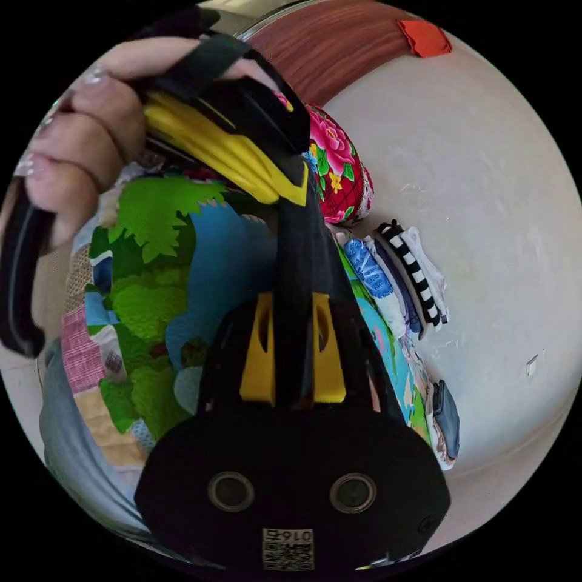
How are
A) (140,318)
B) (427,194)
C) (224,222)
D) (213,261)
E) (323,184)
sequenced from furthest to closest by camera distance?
(427,194), (323,184), (224,222), (213,261), (140,318)

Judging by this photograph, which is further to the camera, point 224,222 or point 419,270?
point 419,270

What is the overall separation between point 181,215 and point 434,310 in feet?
2.434

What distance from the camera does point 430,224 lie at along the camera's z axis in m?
0.666

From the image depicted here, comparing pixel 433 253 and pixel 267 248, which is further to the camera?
pixel 433 253

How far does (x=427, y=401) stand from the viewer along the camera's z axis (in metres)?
0.554

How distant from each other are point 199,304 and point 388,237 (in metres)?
0.571

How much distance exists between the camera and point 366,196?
0.689 m

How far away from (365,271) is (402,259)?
0.136 m

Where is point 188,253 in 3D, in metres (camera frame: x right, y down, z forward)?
(-0.125, -0.051, 0.178)

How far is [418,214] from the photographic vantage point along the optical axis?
2.258ft

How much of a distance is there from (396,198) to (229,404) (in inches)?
41.91

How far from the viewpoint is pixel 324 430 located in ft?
0.141

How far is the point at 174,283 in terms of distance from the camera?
0.499 feet

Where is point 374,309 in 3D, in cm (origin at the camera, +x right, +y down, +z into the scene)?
(29.0, 4.7, 56.0)

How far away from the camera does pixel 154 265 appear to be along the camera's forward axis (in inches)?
5.59

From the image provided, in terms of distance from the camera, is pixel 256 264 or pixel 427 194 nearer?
pixel 256 264

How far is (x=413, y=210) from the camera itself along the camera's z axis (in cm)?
69.9

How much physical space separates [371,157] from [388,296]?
861mm

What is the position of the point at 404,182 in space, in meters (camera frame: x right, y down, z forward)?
(0.609, -0.619, 0.691)

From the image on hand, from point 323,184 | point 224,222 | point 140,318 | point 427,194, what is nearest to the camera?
point 140,318

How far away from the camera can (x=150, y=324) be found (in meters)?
0.120

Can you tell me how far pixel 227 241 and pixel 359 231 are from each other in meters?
0.866
